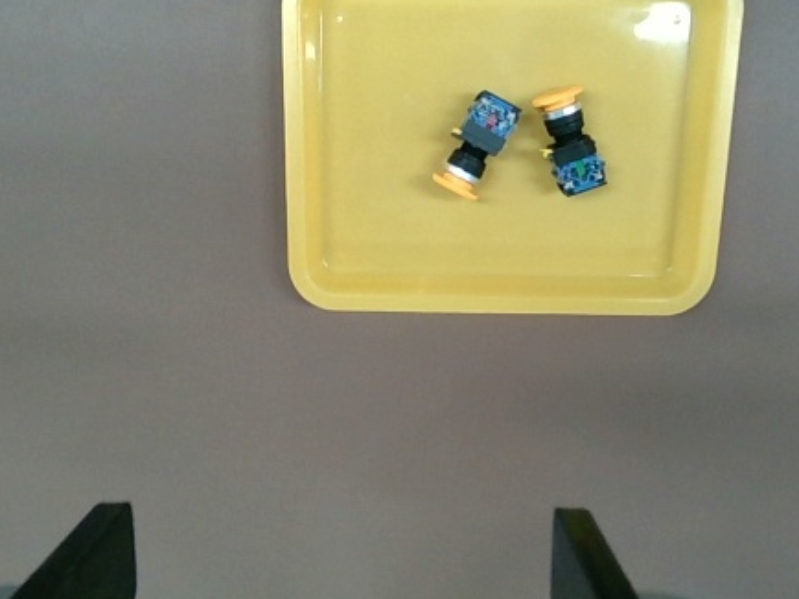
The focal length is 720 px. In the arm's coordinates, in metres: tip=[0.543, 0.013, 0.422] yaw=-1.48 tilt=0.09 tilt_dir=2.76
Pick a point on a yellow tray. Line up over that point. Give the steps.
Yellow tray: at (394, 41)
Going straight down, the gripper lands at: (400, 233)
Gap right in the image ≈ -0.002 m
Gap up in the image ≈ 0.151 m
Image right, in the arm's axes = (cos(yaw), sin(yaw)) = (cos(-1.48), sin(-1.48)) = (0.091, -0.996)
Image up, in the arm's axes = (-sin(yaw), cos(yaw)) = (0.996, 0.091)
Move = gap right * image right + gap up * image up = -0.002 * (0.091, -0.996) + 0.151 * (0.996, 0.091) = (0.150, 0.016) m
Target = tip + move = (0.543, 0.013) + (0.150, 0.016) = (0.693, 0.029) m
Length of the move = sqrt(0.150^2 + 0.016^2) = 0.151 m
Lined up before moving (within 0.02 m)? 0.151 >= 0.02, so no
